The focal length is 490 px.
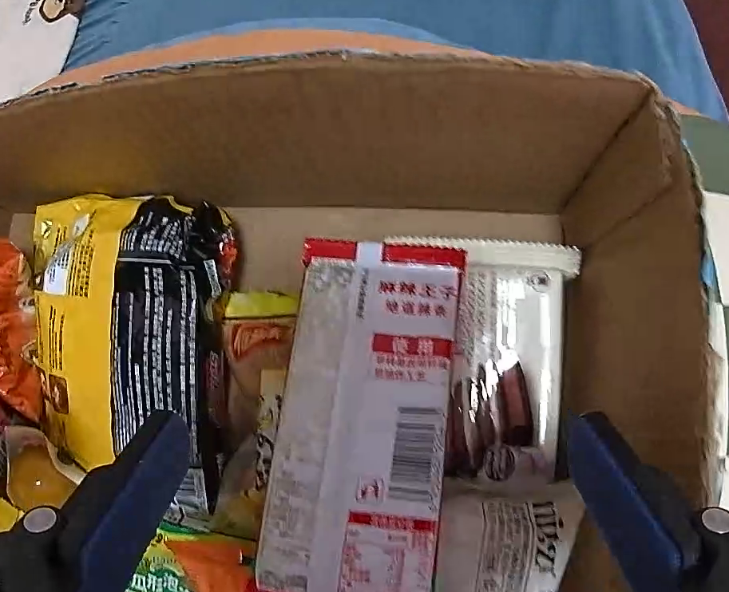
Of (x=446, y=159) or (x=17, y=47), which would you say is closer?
(x=446, y=159)

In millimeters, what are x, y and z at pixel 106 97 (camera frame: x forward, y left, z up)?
(135, 84, 63)

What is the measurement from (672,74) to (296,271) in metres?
0.619

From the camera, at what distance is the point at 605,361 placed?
15.5 cm

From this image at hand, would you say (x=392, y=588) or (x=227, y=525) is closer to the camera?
(x=392, y=588)

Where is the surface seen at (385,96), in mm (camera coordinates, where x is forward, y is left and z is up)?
(134, -6, 57)

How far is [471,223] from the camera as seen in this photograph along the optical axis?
0.208 metres

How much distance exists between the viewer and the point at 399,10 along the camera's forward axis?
0.648 metres

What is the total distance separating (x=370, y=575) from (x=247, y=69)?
151mm

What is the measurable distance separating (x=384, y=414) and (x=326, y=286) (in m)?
0.049

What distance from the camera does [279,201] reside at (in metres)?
0.210

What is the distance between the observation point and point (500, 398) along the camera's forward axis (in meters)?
0.170

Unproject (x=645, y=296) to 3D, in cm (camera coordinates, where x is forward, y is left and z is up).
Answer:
(13.0, -8.3, -0.1)

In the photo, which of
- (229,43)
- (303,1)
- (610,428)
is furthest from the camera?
(303,1)

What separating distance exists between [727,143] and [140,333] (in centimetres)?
33.9

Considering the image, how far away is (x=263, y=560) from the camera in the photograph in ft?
0.443

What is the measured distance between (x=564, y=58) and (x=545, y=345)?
550 mm

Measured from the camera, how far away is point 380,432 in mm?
150

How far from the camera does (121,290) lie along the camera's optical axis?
0.183 metres

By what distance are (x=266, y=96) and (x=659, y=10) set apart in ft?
2.406

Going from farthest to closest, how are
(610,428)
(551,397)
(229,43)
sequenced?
(229,43) > (551,397) > (610,428)

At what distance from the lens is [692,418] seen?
0.102 meters

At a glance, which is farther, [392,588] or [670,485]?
[392,588]
